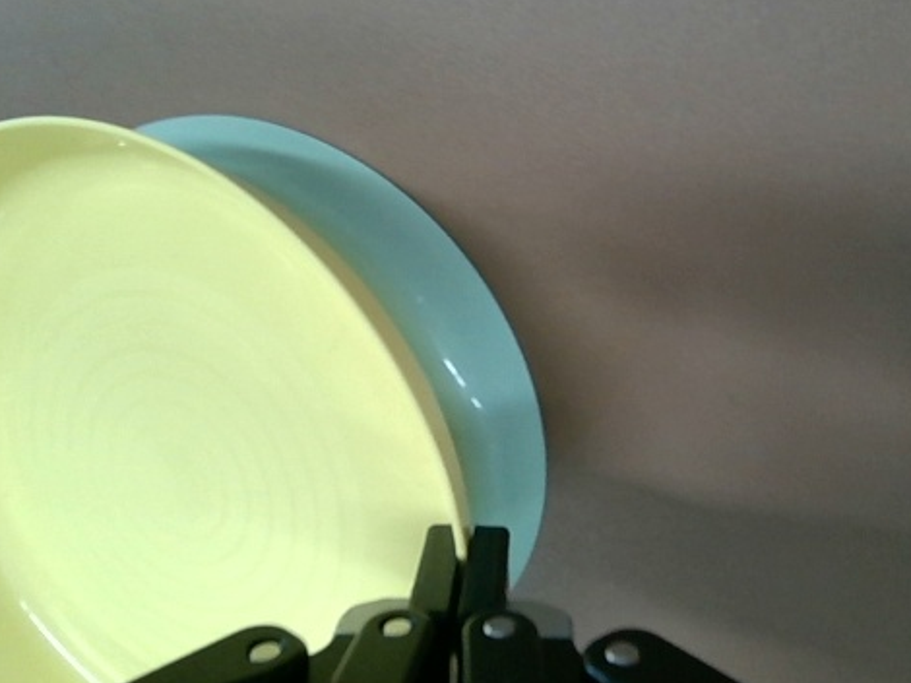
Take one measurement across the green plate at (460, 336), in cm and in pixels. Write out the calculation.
Actual size ~ 12.4 cm
Opposite edges: (239, 117), (545, 483)
Size in pixels = sqrt((545 - 239)**2 + (483 - 117)**2) = 477 px
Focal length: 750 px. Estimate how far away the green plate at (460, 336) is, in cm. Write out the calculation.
Depth = focal length * actual size / size in pixels = 750 * 12.4 / 477 = 19.5 cm
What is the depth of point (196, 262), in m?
0.170
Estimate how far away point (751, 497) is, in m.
0.187
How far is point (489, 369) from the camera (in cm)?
19.0
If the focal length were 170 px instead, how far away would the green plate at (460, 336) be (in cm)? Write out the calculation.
Depth = focal length * actual size / size in pixels = 170 * 12.4 / 477 = 4.4 cm
